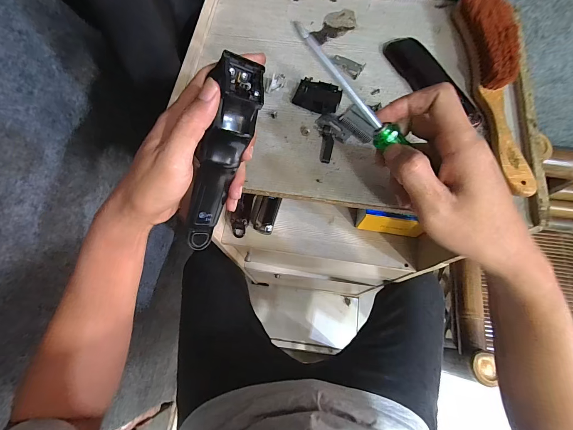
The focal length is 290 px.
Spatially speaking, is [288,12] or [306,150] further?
[288,12]

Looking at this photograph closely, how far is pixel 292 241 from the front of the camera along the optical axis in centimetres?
57.4

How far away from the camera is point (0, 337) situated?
36.9 centimetres

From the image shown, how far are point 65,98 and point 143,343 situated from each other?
59.3 cm

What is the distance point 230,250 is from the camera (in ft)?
2.260

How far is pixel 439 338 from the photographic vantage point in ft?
1.975

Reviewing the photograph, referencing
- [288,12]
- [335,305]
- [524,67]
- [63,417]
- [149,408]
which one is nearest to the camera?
[63,417]

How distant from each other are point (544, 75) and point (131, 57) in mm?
640

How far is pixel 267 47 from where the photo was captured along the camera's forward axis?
365 mm

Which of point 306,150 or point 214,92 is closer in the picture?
point 214,92

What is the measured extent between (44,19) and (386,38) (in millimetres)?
444

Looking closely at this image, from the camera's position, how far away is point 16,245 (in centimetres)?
38.1

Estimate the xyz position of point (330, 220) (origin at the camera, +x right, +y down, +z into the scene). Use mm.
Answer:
(87, 11, 580)

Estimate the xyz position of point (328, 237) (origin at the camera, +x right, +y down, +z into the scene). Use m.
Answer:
(0.081, 0.043, 0.569)

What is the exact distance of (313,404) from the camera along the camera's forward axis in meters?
0.462

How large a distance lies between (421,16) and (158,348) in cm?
94.1

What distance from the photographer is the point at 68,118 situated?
17.18 inches

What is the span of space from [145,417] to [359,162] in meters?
0.920

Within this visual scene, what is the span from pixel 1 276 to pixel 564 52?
33.88 inches

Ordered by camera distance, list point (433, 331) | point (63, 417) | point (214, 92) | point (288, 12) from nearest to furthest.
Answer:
point (214, 92) → point (63, 417) → point (288, 12) → point (433, 331)

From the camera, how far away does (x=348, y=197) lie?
0.300m

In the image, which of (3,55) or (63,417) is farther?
(3,55)

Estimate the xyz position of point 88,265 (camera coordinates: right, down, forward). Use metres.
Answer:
(-0.177, 0.045, 0.262)
